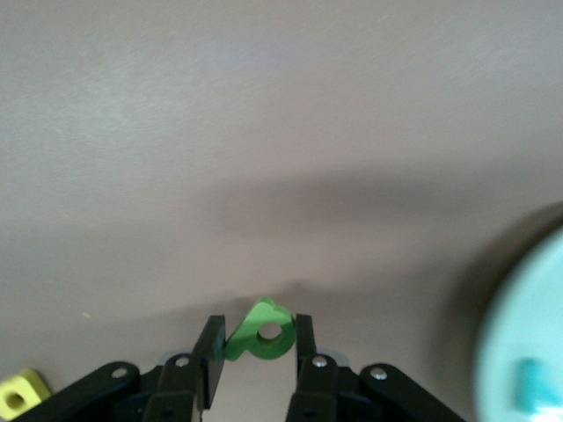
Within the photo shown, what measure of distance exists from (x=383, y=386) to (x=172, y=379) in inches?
2.61

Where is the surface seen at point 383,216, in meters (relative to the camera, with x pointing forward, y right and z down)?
(0.185, 0.054, 0.002)

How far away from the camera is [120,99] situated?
0.169 meters

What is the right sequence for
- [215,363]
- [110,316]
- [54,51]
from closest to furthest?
[215,363]
[54,51]
[110,316]

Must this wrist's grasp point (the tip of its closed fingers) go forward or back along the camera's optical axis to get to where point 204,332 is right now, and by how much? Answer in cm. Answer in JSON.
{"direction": "back", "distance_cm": 2.4}

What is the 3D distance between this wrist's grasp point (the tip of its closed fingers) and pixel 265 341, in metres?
0.005

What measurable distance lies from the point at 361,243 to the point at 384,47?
0.102m

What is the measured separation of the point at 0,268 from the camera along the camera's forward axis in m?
0.182

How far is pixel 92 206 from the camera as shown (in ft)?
0.583

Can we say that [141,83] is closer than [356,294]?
Yes

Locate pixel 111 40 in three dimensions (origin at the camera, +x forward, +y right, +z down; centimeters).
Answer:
(16.5, -8.4, -8.4)

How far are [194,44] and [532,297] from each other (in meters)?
0.226

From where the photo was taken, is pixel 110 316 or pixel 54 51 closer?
pixel 54 51

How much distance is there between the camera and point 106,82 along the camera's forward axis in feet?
0.550

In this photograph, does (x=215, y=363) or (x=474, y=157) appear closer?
(x=215, y=363)

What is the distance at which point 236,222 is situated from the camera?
182 millimetres

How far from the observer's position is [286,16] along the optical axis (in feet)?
0.543

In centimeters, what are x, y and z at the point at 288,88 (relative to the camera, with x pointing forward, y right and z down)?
(17.1, 0.3, -6.3)

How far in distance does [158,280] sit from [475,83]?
198 mm

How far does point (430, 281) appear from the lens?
7.55 inches

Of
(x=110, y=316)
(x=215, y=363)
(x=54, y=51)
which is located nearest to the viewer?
(x=215, y=363)

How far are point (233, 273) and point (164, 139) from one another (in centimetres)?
8.0

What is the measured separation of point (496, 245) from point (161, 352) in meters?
0.199

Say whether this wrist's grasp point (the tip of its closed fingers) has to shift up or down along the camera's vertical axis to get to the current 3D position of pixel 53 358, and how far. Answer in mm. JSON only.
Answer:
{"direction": "down", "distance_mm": 23}

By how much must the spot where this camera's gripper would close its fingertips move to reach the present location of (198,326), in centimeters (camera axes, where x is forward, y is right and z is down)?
(2.8, -3.7, 0.5)

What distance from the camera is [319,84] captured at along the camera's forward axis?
17.2 centimetres

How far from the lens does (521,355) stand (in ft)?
0.645
